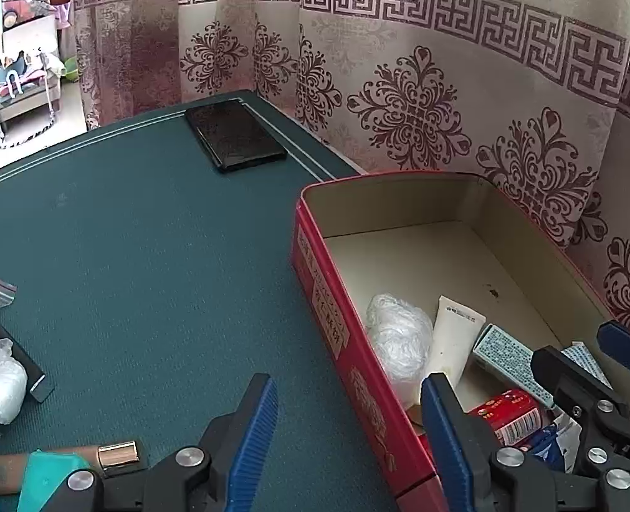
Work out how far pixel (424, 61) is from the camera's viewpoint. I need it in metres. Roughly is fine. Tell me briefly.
Pixel (424, 61) lies at roughly 0.32 metres from the camera.
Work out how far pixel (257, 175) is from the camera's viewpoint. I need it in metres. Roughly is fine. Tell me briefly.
Pixel (257, 175) lies at roughly 0.38 metres from the camera.
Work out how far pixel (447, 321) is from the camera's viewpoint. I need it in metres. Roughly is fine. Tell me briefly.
Pixel (447, 321) lies at roughly 0.24 metres from the camera.
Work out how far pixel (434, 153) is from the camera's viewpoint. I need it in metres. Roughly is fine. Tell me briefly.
Pixel (434, 153) lies at roughly 0.36 metres from the camera.
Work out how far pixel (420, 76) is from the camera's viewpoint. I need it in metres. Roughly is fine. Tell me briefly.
Pixel (420, 76) lies at roughly 0.33 metres from the camera.
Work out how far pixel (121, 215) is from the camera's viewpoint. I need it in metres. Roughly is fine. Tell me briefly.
Pixel (121, 215) lies at roughly 0.32 metres from the camera.
